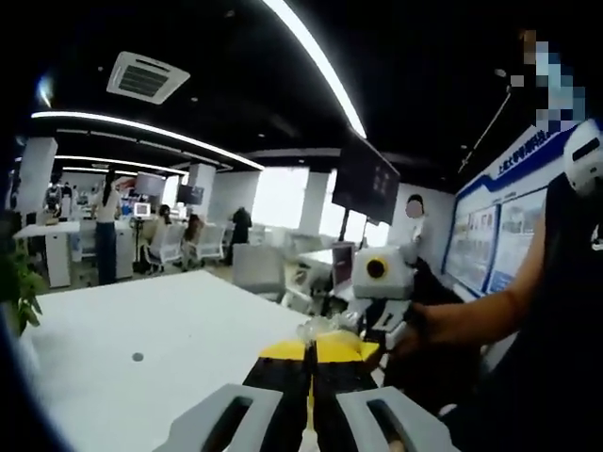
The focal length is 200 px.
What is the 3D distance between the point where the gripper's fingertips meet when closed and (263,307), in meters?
0.82

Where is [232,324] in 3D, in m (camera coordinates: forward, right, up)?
(0.672, -0.300, -0.305)

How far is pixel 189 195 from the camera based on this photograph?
2916 mm

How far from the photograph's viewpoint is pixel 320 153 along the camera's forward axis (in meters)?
3.85

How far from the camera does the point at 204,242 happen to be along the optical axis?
2.55 meters

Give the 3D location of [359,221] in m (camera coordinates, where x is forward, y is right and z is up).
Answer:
(4.238, 1.042, 0.484)

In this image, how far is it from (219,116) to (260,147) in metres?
1.53

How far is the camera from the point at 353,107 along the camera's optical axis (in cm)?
169.8

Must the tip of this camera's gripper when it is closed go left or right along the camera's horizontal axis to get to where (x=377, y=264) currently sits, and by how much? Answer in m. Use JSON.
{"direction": "right", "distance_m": 0.081}

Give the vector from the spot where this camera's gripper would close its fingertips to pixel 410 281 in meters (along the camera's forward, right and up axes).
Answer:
(0.091, 0.121, 0.006)

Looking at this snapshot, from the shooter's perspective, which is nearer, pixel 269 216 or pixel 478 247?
pixel 478 247

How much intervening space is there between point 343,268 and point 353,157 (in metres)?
0.55

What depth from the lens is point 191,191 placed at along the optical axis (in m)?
2.93

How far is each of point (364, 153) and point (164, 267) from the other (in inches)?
116.53

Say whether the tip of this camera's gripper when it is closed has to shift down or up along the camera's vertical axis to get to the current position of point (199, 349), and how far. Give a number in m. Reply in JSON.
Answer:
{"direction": "down", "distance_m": 0.271}

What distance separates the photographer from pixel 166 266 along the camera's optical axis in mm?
2458

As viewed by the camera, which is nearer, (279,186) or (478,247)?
(478,247)

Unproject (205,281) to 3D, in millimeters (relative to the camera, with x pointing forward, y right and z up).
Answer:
(1014, -603, -211)

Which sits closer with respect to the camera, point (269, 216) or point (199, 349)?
point (199, 349)

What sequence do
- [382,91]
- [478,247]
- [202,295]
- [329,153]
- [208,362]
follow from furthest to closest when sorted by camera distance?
1. [329,153]
2. [478,247]
3. [382,91]
4. [202,295]
5. [208,362]

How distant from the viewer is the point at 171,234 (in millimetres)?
2112

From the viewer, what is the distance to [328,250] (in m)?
3.06

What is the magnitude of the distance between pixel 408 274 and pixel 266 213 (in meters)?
5.19

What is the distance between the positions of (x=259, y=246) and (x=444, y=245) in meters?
3.69

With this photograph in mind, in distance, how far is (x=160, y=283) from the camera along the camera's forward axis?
797mm

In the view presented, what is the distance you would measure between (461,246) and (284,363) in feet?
11.71

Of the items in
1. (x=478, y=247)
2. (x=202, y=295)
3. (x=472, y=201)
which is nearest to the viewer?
(x=202, y=295)
